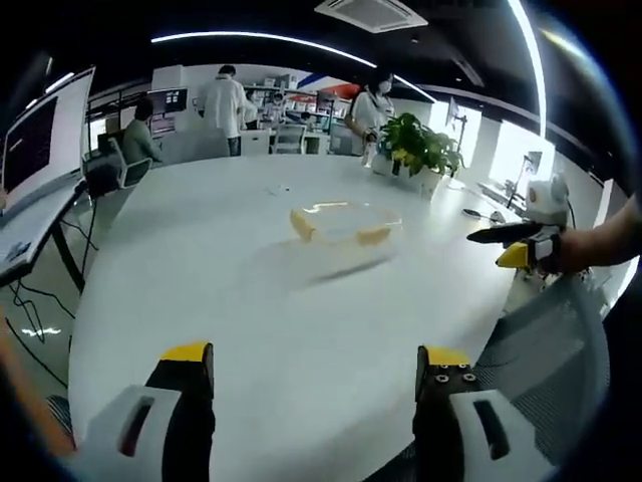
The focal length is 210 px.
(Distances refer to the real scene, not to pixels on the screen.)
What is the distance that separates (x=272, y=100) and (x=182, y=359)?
17.389ft

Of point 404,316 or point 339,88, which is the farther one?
point 339,88

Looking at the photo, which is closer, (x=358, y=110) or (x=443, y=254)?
(x=443, y=254)

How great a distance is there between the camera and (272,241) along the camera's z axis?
37.6 cm

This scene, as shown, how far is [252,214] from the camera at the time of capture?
1.491 feet

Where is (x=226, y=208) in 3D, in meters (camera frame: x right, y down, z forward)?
(-0.220, -0.094, 0.469)

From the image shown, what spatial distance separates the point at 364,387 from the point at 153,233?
17.96 inches

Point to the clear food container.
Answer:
[346, 223]

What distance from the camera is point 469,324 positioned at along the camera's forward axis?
25.2cm

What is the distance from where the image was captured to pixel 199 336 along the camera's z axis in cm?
19.7

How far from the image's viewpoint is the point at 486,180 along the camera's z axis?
370.0 cm

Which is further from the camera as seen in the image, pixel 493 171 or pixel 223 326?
pixel 493 171

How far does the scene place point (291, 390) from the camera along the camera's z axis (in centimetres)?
16.9

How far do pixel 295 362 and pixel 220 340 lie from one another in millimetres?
86

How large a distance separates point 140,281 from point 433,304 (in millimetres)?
454

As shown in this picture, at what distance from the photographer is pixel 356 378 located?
7.35 inches

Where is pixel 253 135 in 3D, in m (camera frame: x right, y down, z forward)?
(-1.004, -1.732, 2.835)

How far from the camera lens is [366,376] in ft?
0.621
